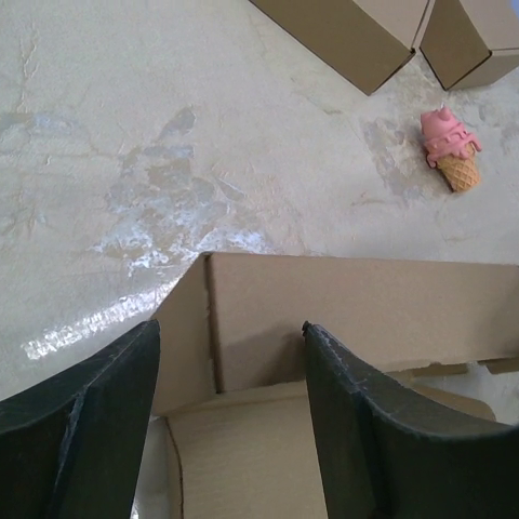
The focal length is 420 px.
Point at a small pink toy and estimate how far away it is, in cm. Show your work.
Location: (453, 146)
Opposite edges: (420, 117), (479, 179)
Span in the image = sqrt((479 - 420)**2 + (179 - 117)**2) = 86 px
Real span ~ 7.3 cm
Distance from the camera = focal length * real span / span in the image = 420 * 7.3 / 86 = 35.7 cm
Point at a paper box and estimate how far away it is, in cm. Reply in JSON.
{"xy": [241, 442], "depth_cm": 22.2}
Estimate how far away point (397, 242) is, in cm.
32.4
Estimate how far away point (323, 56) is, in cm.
34.8
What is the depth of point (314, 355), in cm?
12.7
